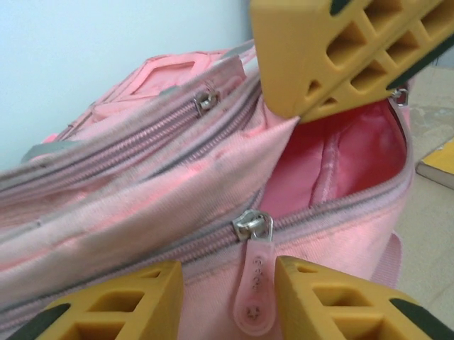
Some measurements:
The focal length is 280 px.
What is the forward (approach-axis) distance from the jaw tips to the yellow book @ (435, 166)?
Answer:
5.9 in.
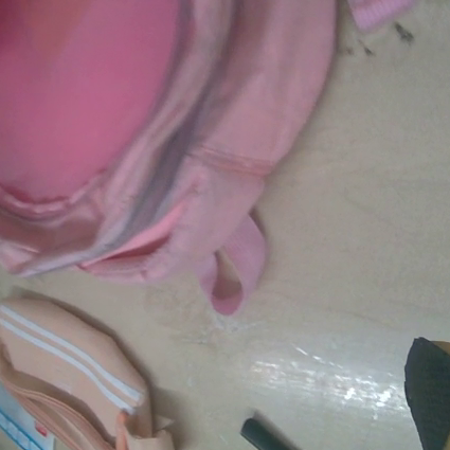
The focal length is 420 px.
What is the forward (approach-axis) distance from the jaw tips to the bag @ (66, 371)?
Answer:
7.9 in.
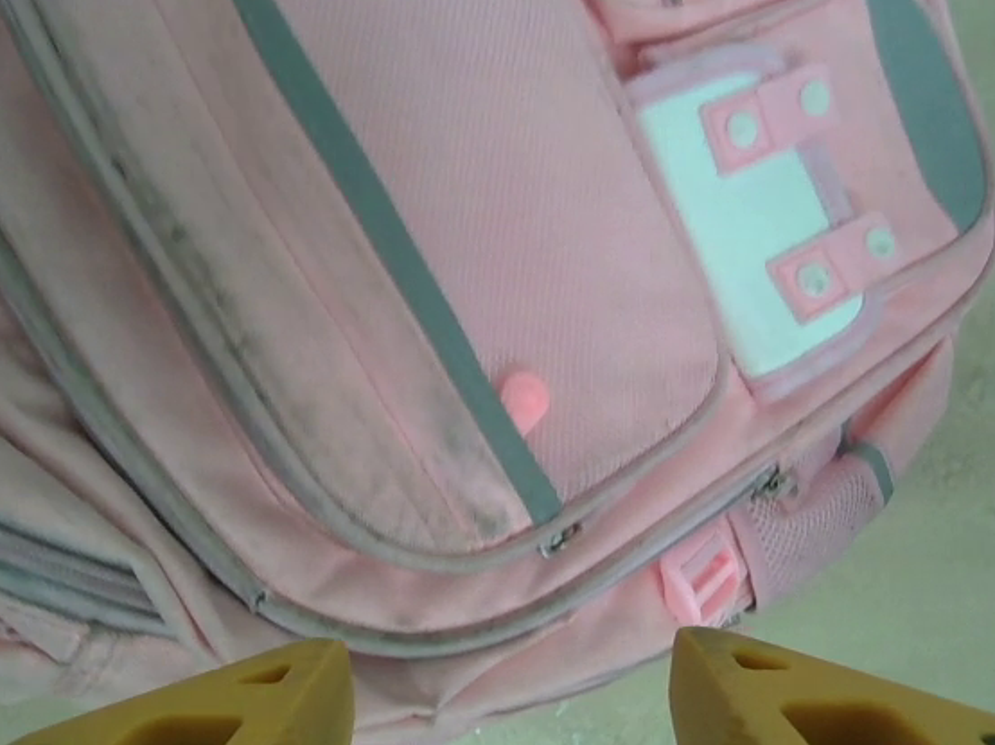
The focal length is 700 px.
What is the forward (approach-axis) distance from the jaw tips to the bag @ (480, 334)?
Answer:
4.3 in.
